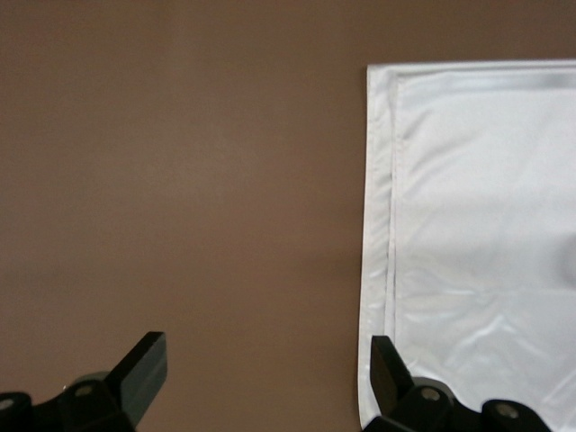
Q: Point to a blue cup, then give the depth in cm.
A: I can't find the blue cup in this picture.
